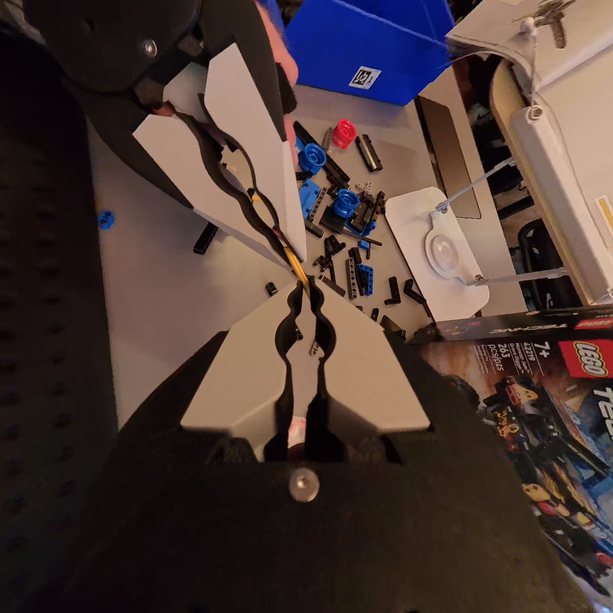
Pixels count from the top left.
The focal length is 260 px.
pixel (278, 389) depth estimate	7 cm
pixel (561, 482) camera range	23 cm
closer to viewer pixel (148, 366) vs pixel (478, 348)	pixel (148, 366)
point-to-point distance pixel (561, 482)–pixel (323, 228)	35 cm
